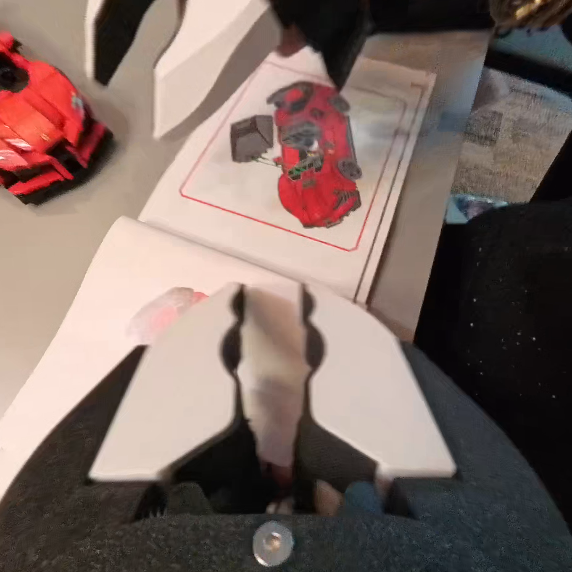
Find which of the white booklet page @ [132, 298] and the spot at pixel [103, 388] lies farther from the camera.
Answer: The white booklet page @ [132, 298].
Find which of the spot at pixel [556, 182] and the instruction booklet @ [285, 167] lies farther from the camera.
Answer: The spot at pixel [556, 182].
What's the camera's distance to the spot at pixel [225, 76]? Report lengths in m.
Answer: 0.113 m.
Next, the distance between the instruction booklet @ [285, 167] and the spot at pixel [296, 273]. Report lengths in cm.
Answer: 6.9 cm.
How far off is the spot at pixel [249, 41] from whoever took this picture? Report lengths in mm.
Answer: 107 mm.
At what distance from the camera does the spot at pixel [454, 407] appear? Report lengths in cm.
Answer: 7.5 cm.
